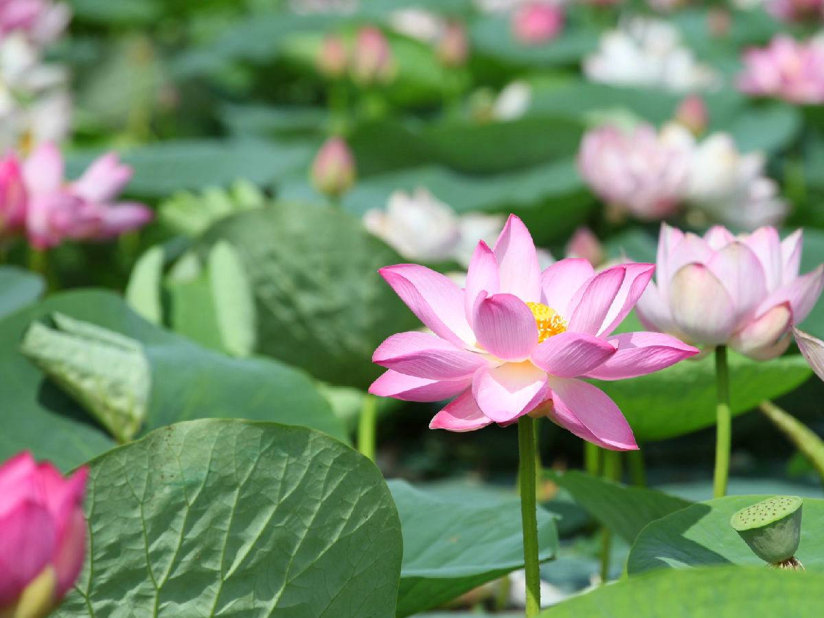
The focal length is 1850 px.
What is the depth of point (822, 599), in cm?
116.3
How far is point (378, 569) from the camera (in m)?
1.357
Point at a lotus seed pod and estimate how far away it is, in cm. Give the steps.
Pixel: (770, 528)
Endpoints: (736, 532), (800, 522)
Size in pixels = sqrt((800 - 736)^2 + (532 - 522)^2) = 65 px
Physical size ≈ 4.4 cm
Distance = focal length * physical size / size in pixels = 1850 * 4.4 / 65 = 125.2 cm
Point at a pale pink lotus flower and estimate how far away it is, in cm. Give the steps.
Pixel: (522, 340)
Endpoints: (390, 336), (695, 349)
Size in pixels = sqrt((695 - 390)^2 + (349 - 336)^2) = 305 px
Physical size ≈ 21.4 cm
Distance = focal length * physical size / size in pixels = 1850 * 21.4 / 305 = 129.8 cm
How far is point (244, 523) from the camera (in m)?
1.330
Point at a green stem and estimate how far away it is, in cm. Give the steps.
Pixel: (530, 512)
Endpoints: (525, 418), (534, 616)
Size in pixels = sqrt((534 - 525)^2 + (616 - 418)^2) = 198 px
Physical size ≈ 14.0 cm
Distance = focal length * physical size / size in pixels = 1850 * 14.0 / 198 = 130.8 cm
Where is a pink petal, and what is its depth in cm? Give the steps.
Pixel: (642, 355)
Endpoints: (588, 374), (693, 346)
Size in pixels = sqrt((693 - 588)^2 + (374 - 346)^2) = 109 px
Physical size ≈ 7.6 cm
Distance = focal length * physical size / size in pixels = 1850 * 7.6 / 109 = 129.0 cm
